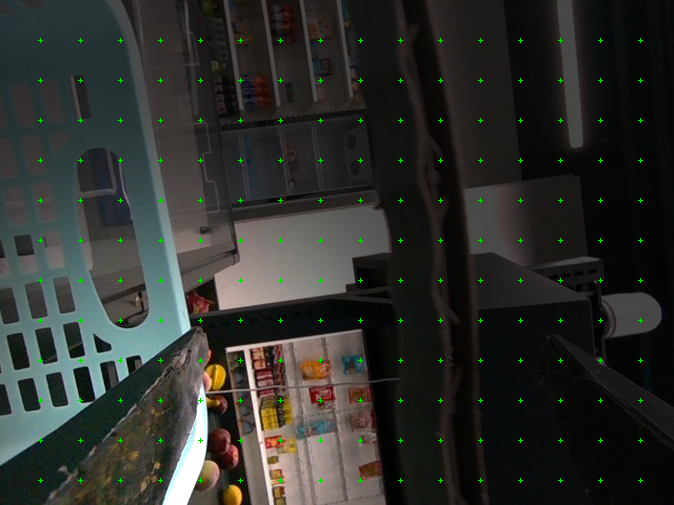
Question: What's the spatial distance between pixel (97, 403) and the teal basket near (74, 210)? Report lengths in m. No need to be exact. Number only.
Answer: 0.21

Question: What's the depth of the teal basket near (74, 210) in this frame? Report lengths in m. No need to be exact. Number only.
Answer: 0.24

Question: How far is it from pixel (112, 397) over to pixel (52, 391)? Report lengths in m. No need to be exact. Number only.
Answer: 0.24

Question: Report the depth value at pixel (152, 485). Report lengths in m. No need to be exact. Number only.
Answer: 0.08

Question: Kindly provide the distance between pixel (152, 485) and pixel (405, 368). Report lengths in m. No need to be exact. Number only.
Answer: 0.05

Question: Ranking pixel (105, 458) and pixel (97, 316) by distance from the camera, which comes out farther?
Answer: pixel (97, 316)

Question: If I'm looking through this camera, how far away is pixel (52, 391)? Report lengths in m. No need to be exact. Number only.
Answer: 0.25

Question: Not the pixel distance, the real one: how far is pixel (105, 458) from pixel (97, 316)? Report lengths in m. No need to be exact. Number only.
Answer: 0.22

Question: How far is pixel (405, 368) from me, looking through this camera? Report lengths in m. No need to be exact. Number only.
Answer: 0.08

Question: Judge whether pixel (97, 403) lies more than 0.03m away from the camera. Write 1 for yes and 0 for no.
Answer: 1

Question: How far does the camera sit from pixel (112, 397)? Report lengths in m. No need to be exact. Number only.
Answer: 0.07

